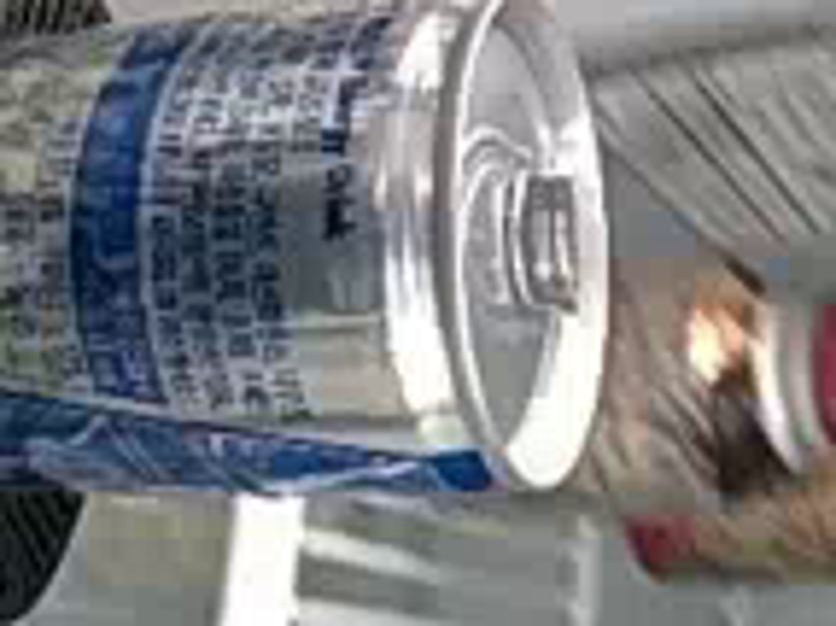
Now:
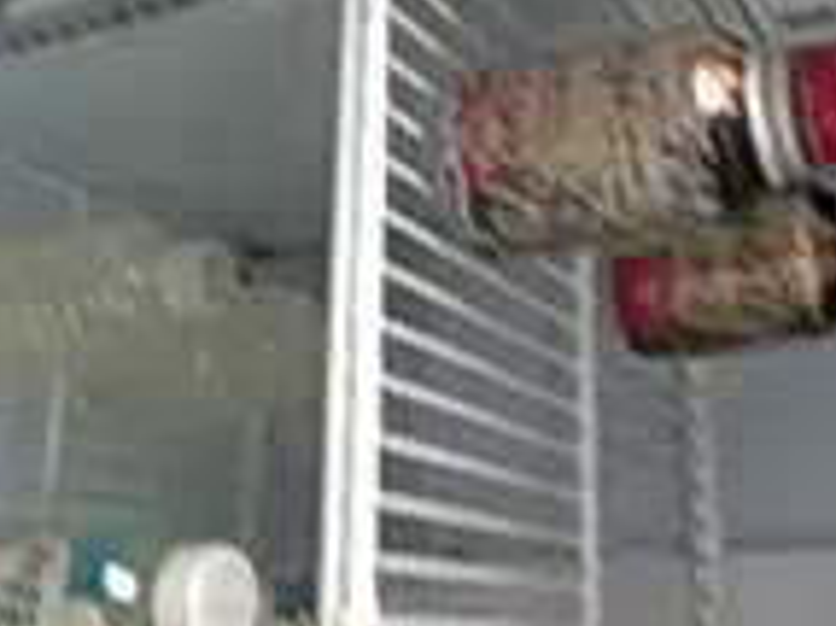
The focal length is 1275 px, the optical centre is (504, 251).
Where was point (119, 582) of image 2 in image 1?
out of view
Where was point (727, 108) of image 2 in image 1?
[732, 376]
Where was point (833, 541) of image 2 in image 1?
out of view
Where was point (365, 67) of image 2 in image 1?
hidden
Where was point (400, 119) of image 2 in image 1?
hidden
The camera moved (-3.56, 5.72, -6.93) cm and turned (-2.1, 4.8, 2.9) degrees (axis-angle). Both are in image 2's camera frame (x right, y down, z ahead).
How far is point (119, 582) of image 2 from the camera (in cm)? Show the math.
Match in image 1: out of view, so can't triangulate
Estimated depth ≈ 44.0 cm
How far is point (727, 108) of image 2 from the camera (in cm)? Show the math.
Match in image 1: (732, 376)
Lens distortion: small
With the camera's turn undone = (732, 376) rotated by (2.1, -4.8, -2.9) degrees = (627, 319)
Shift in y = 319 − 108 = 211 px
Pixels from centre = 319 − 251 = 68 px
Depth = (focal length × move down − pixels from centre × move ahead) / shift = (1275 × 5.72 − 68 × (-6.93)) / 211 = (7293 − (-471.24)) / 211 = 7764.24 / 211 = 36.8 cm
